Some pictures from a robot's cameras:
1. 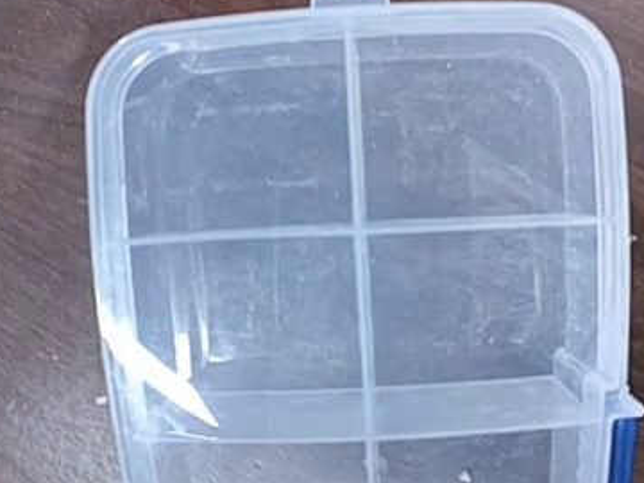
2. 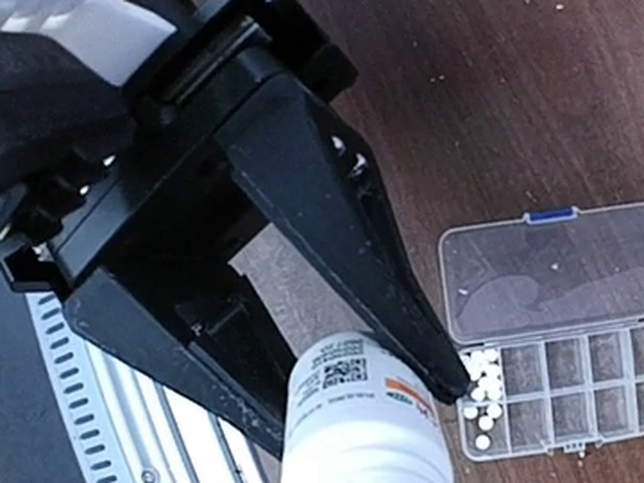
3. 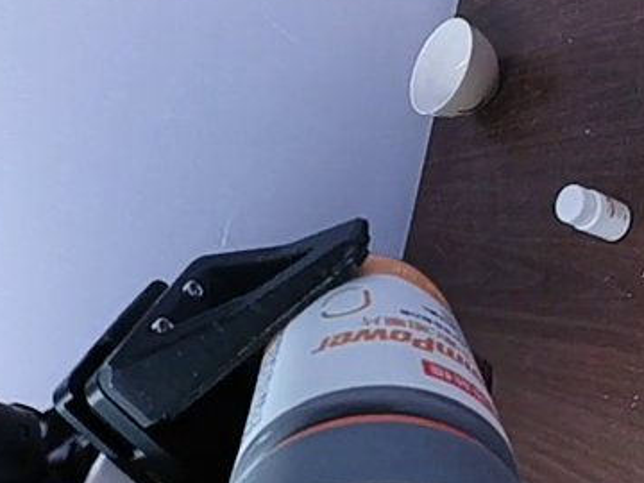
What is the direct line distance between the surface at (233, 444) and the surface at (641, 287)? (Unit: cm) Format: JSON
{"estimate_cm": 36.2}
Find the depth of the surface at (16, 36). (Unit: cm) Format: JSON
{"estimate_cm": 61.5}
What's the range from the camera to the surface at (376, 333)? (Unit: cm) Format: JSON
{"estimate_cm": 11.5}
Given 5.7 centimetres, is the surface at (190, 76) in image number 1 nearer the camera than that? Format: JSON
{"estimate": false}
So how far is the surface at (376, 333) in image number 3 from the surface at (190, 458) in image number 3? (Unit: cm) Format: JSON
{"estimate_cm": 8.1}
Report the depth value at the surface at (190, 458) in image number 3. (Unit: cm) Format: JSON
{"estimate_cm": 16.2}
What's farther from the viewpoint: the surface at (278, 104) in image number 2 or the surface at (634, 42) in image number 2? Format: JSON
{"estimate": "surface at (634, 42) in image number 2"}
